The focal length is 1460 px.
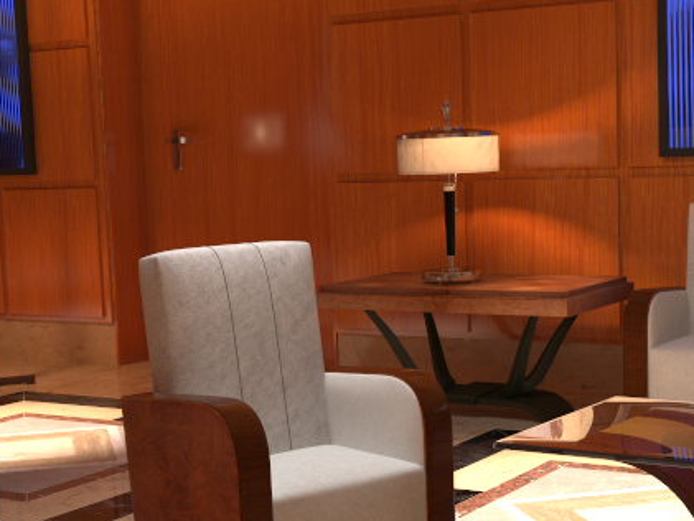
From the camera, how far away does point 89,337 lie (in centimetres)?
866

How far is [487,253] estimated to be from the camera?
7143mm

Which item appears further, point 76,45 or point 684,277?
point 76,45

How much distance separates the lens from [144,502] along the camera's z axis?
13.1 ft

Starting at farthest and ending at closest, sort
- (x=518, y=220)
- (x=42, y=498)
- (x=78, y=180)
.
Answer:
(x=78, y=180), (x=518, y=220), (x=42, y=498)

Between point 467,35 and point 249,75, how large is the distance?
5.26 ft

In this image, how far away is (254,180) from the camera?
8307 millimetres

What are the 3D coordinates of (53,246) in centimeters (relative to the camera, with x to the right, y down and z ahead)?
(-174, -8, 868)

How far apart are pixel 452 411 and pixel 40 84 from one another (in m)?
3.43

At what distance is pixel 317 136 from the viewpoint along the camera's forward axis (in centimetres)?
806

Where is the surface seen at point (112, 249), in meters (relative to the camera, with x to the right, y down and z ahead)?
(-1.36, -0.06, 8.50)

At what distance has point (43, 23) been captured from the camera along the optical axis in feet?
28.1

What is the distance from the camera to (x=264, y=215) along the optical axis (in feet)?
27.2

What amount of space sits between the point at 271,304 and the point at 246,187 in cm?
419

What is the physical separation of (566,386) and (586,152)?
1.13 m

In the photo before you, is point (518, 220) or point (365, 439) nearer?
point (365, 439)

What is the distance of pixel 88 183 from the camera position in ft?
28.0

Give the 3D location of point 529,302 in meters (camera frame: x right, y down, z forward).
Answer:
(0.76, 0.18, 6.07)

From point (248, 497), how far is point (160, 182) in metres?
5.22

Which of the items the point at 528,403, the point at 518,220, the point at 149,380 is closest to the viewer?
the point at 528,403

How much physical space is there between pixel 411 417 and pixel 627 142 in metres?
3.07

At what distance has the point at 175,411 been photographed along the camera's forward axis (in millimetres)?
3822

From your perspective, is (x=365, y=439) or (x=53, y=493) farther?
(x=53, y=493)
